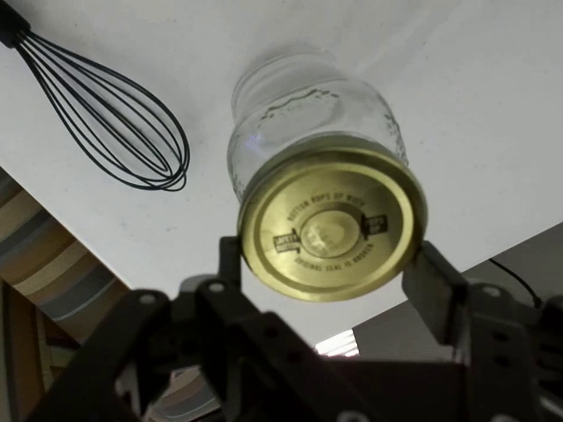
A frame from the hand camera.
Q: Let me know the depth of the surface at (175, 283).
A: 39.4cm
Q: How much farther from the camera is the surface at (372, 36) than the gold round lid at (332, 228)?
A: 15.4cm
Q: Find the depth of the surface at (413, 395).
A: 8.8cm
Q: Is the surface at (402, 37) further back in the scene than the surface at (94, 402)?
A: yes
Q: Looking at this photo, what's the depth of the surface at (149, 201)?
A: 35.2cm
Q: Give me the depth of the surface at (196, 160).
A: 34.1cm
Q: Please compute the straight-line distance between the gold round lid at (332, 228) and the surface at (372, 36).
A: 20.6cm
Q: Give the 3D distance separating the surface at (175, 283) and the surface at (402, 37).
A: 27.7cm
